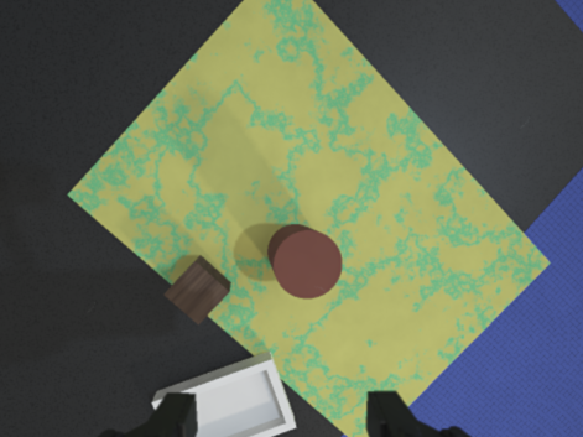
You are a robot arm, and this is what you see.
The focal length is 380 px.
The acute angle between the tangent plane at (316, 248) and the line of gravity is 90°.
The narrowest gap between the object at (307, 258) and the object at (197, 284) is 45 millimetres.
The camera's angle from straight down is 7°.
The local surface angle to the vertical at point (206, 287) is 90°.
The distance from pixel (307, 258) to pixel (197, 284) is 107 millimetres.
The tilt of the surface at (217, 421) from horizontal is 0°.
